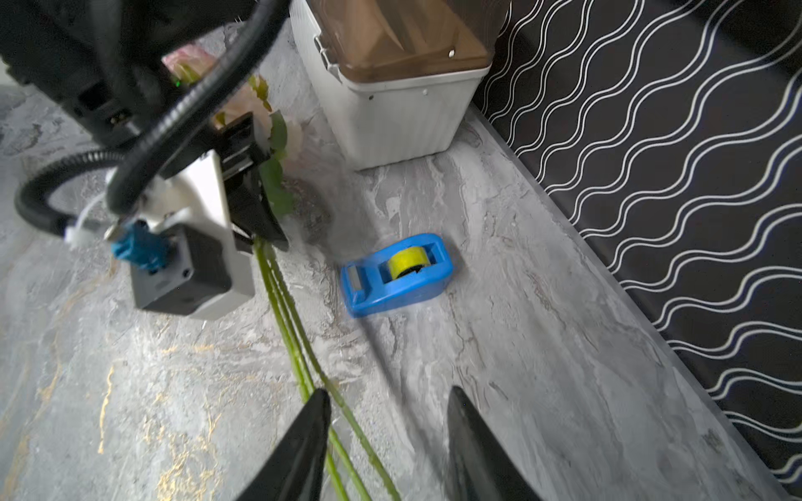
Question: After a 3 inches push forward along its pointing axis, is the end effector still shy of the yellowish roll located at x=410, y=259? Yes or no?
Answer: yes

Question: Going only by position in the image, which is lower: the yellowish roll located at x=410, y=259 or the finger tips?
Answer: In the image, the finger tips appear lower than the yellowish roll located at x=410, y=259.

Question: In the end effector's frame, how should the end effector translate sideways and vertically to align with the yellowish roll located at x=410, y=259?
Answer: Move 0.8 inches right and 1.9 inches down.

